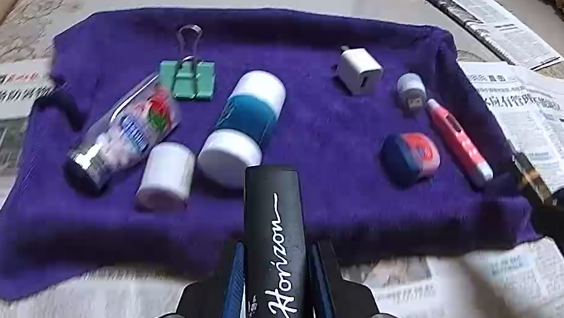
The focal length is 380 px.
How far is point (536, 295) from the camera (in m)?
0.209
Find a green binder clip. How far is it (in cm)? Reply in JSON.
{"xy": [189, 77], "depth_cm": 27.1}
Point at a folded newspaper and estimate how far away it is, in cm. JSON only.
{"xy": [472, 15], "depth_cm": 47.5}
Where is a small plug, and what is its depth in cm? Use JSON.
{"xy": [411, 89], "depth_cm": 29.1}
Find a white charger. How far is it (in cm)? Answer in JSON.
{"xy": [361, 71], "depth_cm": 28.6}
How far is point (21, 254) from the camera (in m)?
0.166
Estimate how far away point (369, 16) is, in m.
0.415
